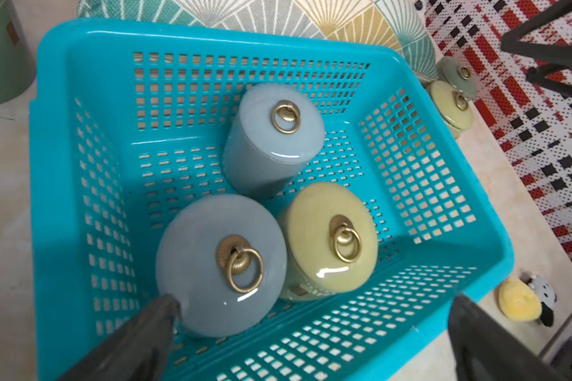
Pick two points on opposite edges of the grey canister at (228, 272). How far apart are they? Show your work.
Physical size ≈ 7.8 cm
Edges: (184, 209), (261, 318)
Size in pixels = √((261 - 184)² + (318 - 209)²) = 133 px
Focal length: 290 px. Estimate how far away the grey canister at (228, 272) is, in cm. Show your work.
Distance = focal length × physical size / size in pixels = 290 × 7.8 / 133 = 17.0 cm
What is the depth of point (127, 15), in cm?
20.7
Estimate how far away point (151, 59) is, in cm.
22.4
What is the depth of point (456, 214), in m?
0.337
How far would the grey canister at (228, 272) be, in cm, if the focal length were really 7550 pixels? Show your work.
Distance = focal length × physical size / size in pixels = 7550 × 7.8 / 133 = 442.8 cm
